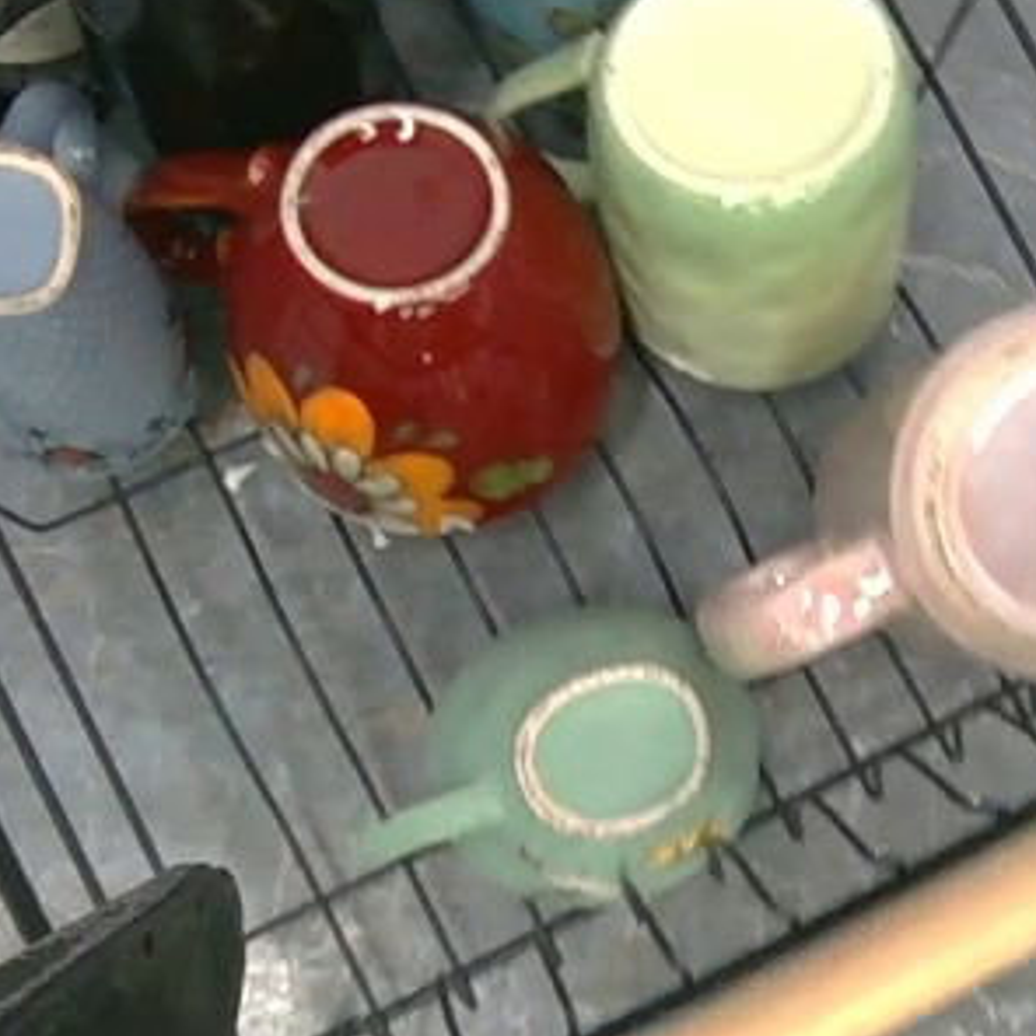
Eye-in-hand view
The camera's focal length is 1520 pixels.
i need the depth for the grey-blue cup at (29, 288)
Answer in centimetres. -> 35.3 centimetres
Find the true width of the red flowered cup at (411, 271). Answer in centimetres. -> 10.0 centimetres
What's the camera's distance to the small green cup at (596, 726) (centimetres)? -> 37.8 centimetres
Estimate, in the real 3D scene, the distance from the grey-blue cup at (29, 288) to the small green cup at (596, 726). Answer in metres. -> 0.169 metres
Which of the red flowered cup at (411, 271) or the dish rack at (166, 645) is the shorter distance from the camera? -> the red flowered cup
